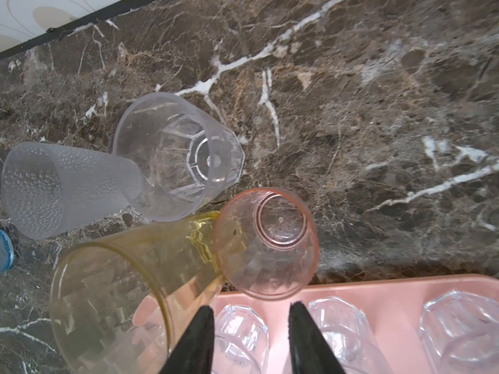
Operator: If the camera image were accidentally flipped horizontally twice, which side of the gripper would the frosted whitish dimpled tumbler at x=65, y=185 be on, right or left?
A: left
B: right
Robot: A
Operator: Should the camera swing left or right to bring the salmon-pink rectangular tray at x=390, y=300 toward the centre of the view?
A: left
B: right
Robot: B
